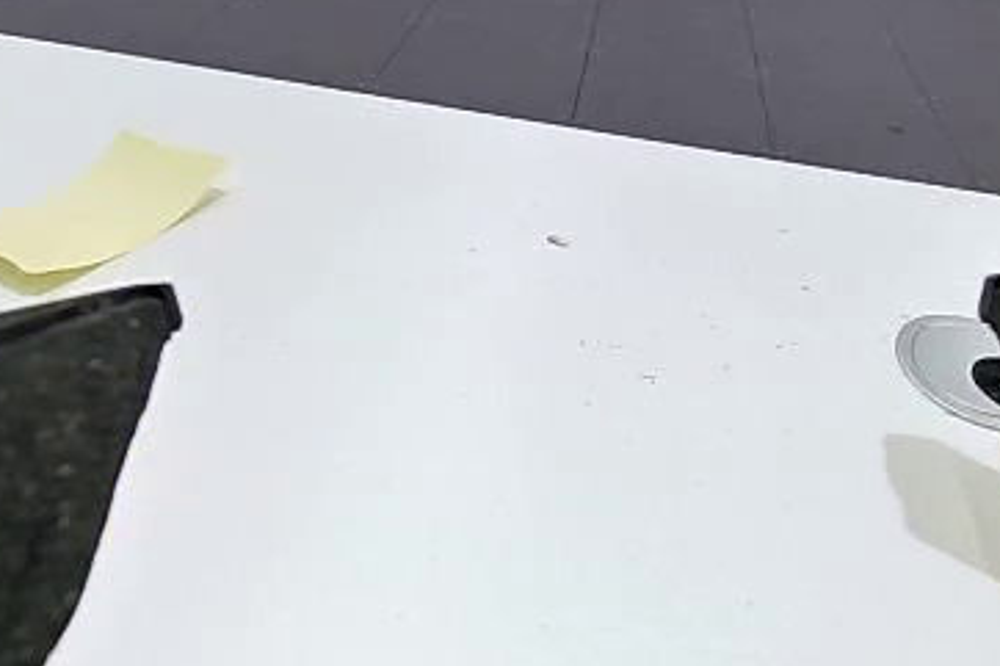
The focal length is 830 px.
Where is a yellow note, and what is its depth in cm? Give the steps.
Position in the image: (142, 183)
Edge pixels: (7, 261), (198, 150)
Apparent span = √((198 − 7)² + (261 − 150)²) = 221 px
True span ≈ 7.7 cm
Distance from the camera = focal length × true span ÷ apparent span = 830 × 7.7 ÷ 221 = 28.9 cm
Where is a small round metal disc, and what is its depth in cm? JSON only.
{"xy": [940, 349], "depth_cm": 31.5}
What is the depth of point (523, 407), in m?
0.259
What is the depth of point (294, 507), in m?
0.219
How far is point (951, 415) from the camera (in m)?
0.287
